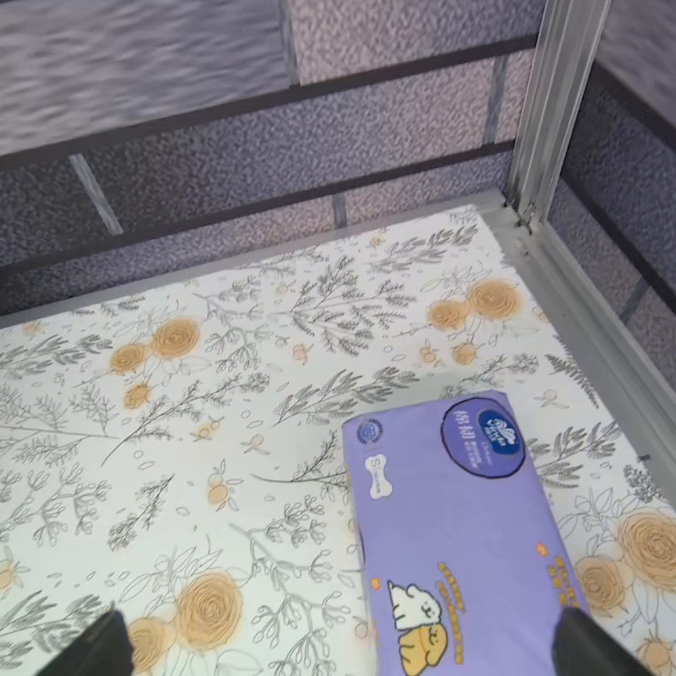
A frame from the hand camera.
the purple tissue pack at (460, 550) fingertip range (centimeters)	13
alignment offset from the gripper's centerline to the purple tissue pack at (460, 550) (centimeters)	6 right, 7 down
